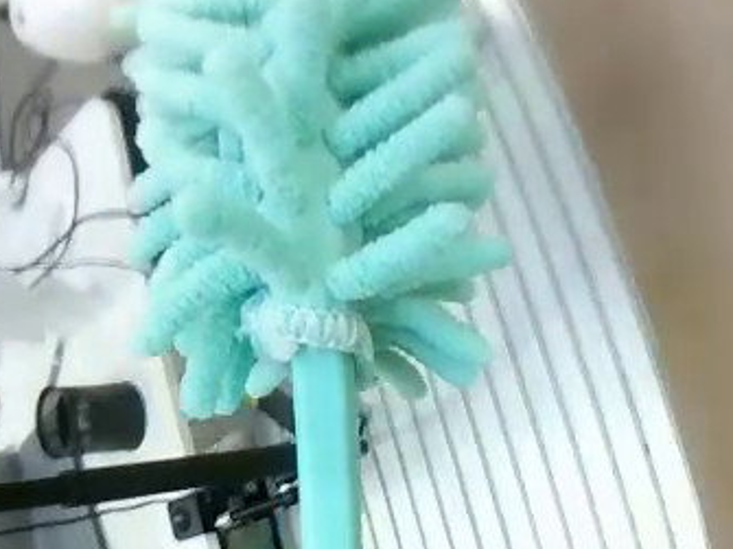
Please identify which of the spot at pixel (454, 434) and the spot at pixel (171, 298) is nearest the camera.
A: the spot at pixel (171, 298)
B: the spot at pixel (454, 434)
A: the spot at pixel (171, 298)

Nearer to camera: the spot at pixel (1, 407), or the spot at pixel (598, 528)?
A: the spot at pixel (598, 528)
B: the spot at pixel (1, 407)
A: the spot at pixel (598, 528)

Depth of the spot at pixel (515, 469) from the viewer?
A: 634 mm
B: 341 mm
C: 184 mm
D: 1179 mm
A: 634 mm

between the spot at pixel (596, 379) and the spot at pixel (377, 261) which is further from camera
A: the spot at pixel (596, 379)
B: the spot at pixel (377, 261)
A: the spot at pixel (596, 379)

